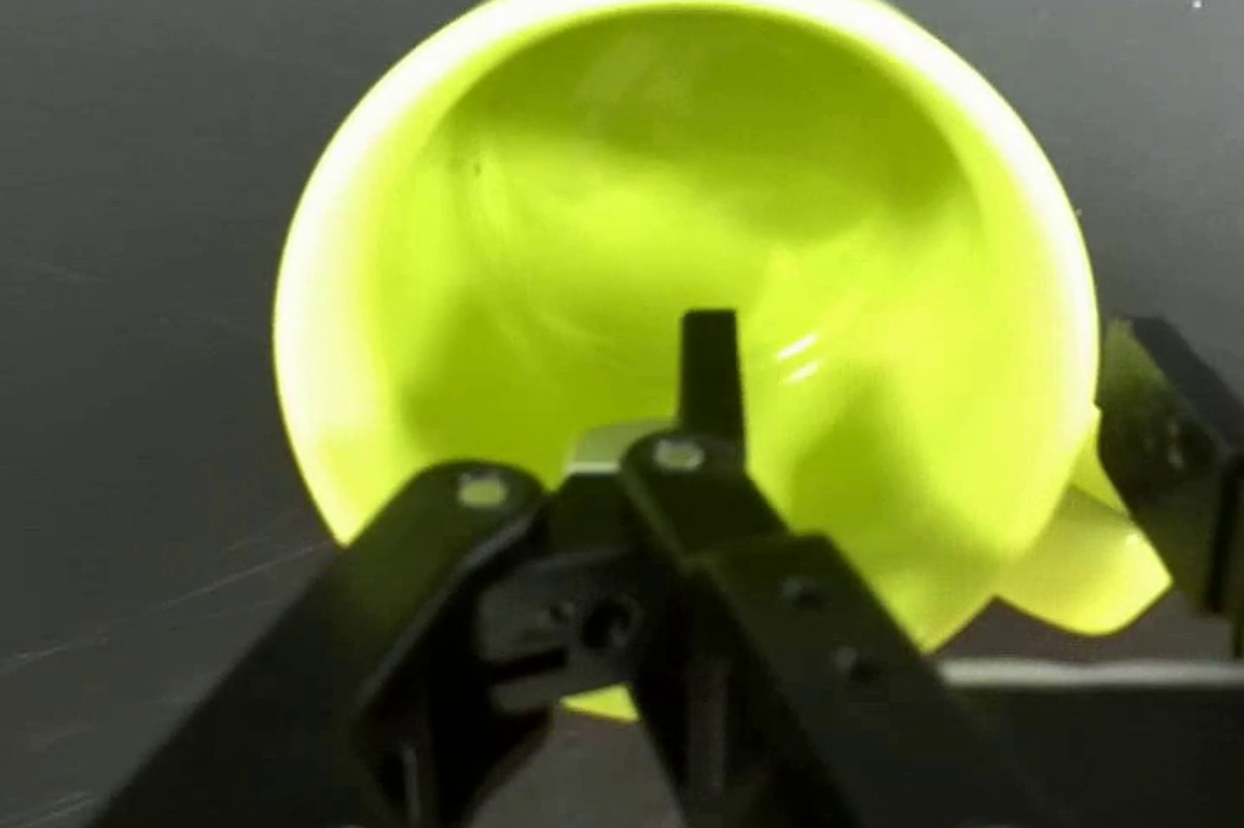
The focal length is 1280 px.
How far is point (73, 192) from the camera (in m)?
0.226
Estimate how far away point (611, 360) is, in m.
0.224
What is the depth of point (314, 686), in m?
0.092
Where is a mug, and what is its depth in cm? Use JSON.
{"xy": [696, 141], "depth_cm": 21.7}
